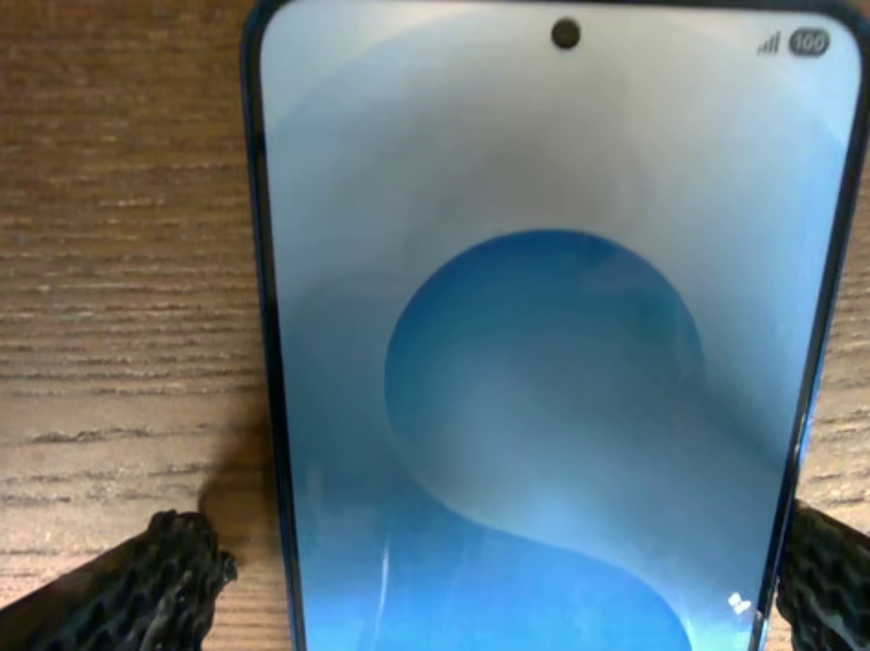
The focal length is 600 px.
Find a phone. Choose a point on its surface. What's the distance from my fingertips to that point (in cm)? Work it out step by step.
Where the fingertips would meet: pixel (496, 544), depth ≈ 9.5 cm
Phone: pixel (552, 171), depth ≈ 7.7 cm
Ahead = object depth − fingertip depth = 7.7 − 9.5 = -1.8 cm
Right of the fingertips ≈ 0.7 cm
Down from the fingertips ≈ -5.5 cm
Distance = √(ahead² + right² + down²) = √((-1.8)² + 0.7² + (-5.5)²) = 5.8 cm
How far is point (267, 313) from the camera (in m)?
0.083
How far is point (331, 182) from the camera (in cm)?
7.7
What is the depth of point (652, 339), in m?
0.084
